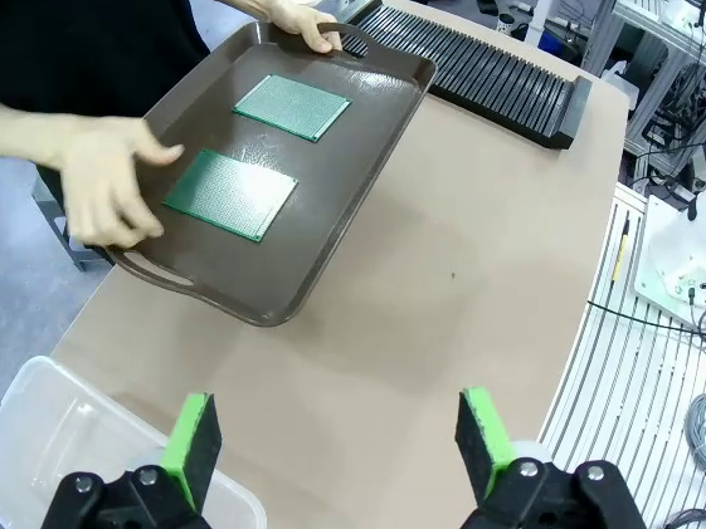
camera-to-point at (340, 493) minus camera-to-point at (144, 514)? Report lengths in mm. The front-to-back separation from the point at (144, 514) back to the point at (340, 493) is 376 mm.
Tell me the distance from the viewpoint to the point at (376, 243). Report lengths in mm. The photo places the point at (376, 243) at a depth of 601 mm.
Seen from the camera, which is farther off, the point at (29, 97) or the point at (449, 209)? Of the point at (29, 97) and the point at (449, 209), the one with the larger depth is the point at (449, 209).
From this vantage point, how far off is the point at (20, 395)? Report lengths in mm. The camera's distance to the point at (20, 395) comes out to 402 mm.
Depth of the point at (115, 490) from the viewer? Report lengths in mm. The photo places the point at (115, 490) at a depth of 89 mm.
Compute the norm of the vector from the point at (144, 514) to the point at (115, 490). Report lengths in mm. The straight-line distance between the point at (144, 514) and the point at (115, 490) is 11 mm.
